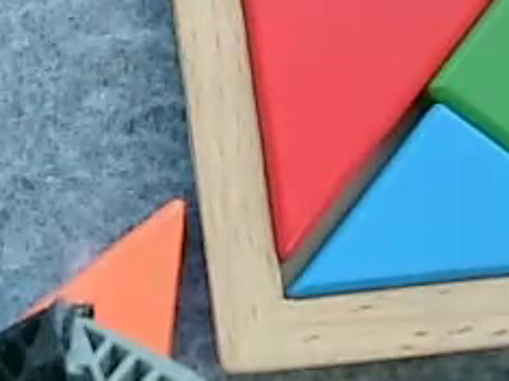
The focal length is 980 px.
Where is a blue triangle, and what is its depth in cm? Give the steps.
Pixel: (451, 211)
Opposite edges: (446, 109), (465, 277)
Apparent size = sqrt((465 - 446)^2 + (277 - 109)^2) = 169 px
True size ≈ 2.3 cm
Depth = focal length * true size / apparent size = 980 * 2.3 / 169 = 13.3 cm
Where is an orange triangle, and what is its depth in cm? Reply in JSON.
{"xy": [128, 286], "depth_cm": 13.3}
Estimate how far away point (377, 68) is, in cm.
13.6
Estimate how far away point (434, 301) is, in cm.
13.2
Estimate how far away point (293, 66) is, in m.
0.137
